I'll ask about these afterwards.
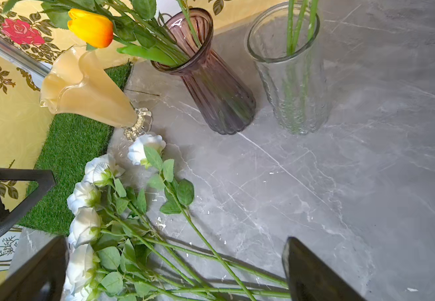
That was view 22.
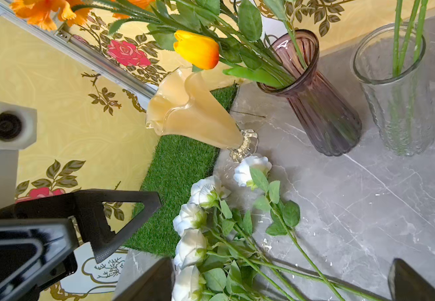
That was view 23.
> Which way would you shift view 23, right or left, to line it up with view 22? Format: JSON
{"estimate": "left"}
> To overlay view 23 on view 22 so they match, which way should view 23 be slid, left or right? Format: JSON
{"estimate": "left"}
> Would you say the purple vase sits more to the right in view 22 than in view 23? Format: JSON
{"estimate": "no"}
